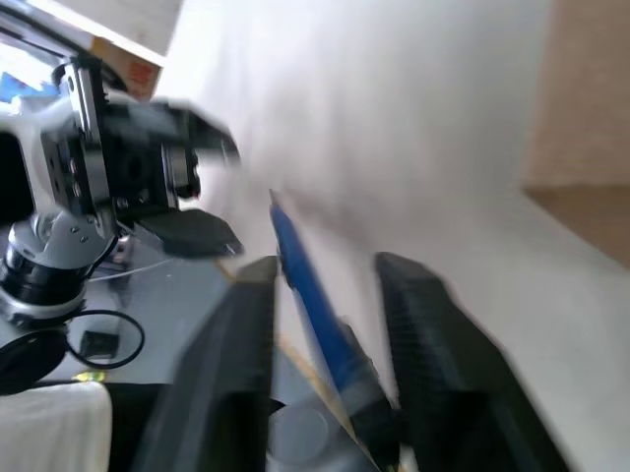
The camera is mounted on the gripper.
What's the distance from my viewpoint to the surface at 182,239? Use mm. Roughly is fine.
153

From where the camera is, is the surface at 619,433 the more distant one compared to the surface at 44,175? (Y/N)
N.

the depth at the surface at 558,252? Use mm. Roughly is fine.
95

For the log: distance between the surface at 232,56 and the surface at 394,427? Use mm. Roughly is fine.
320

